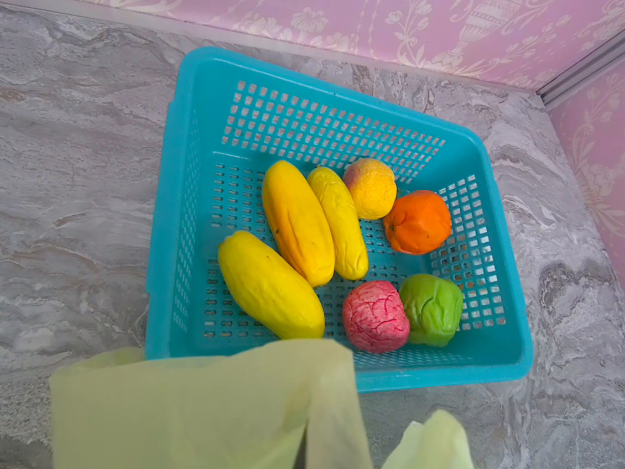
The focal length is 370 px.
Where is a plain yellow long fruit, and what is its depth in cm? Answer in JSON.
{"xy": [332, 193], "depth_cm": 40.1}
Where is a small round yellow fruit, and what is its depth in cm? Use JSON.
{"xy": [369, 177], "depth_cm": 41.6}
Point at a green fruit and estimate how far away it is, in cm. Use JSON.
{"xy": [432, 297], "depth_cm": 38.9}
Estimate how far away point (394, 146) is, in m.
0.445
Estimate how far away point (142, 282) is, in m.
0.331
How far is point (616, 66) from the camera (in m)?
0.724
